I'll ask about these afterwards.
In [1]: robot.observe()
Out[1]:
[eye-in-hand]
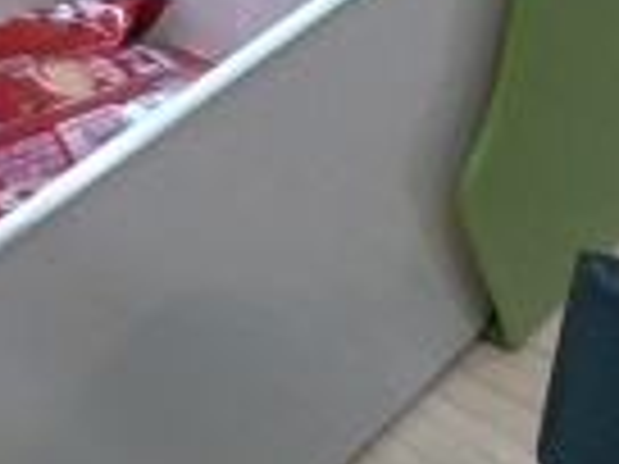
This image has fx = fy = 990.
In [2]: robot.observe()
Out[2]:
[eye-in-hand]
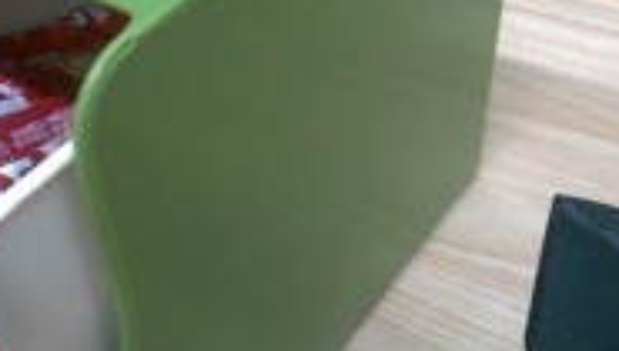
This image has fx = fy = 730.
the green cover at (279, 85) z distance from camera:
4.8 inches.
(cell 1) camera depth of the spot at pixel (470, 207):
6.8 inches.
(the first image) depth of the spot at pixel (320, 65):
5.1 inches.
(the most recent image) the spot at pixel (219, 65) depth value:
4.2 inches.
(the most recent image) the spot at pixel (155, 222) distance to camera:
4.2 inches.
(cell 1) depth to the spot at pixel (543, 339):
9.3 inches.
